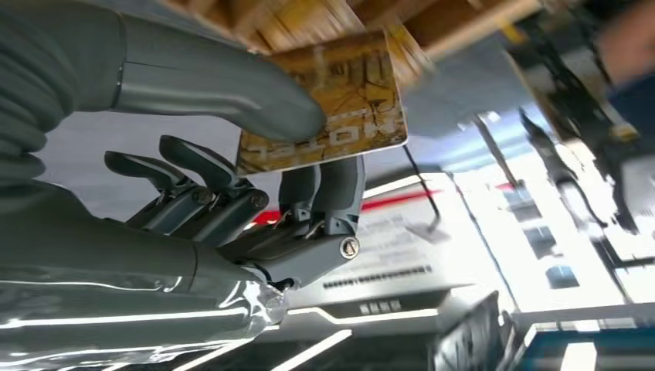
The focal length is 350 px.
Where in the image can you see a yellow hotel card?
[325,104]

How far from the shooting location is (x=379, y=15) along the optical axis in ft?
0.784

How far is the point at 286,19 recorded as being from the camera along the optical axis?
0.242 m

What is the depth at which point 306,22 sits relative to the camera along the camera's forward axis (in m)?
0.240
